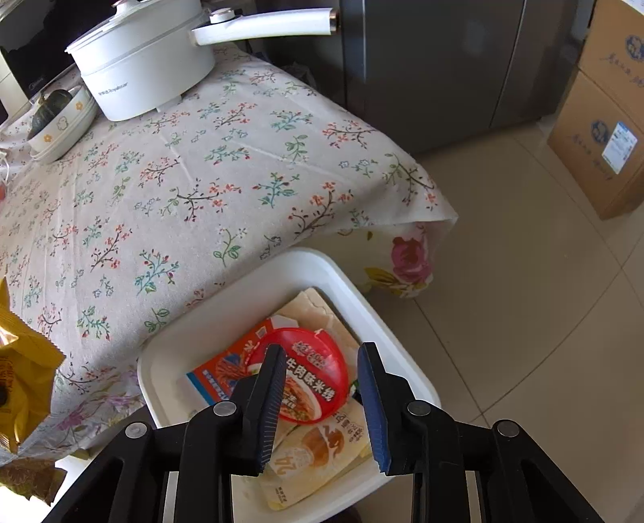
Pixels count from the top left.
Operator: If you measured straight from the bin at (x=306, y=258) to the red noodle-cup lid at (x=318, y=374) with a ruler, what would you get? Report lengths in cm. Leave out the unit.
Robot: 12.6
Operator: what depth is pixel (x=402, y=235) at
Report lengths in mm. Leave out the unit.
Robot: 307
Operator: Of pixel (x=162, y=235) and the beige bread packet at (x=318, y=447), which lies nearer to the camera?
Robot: pixel (x=162, y=235)
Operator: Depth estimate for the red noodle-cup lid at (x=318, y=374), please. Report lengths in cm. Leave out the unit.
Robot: 29.4
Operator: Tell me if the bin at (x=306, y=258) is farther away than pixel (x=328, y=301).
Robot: Nope.
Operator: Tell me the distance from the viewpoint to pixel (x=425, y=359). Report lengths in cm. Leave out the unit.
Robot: 45.8
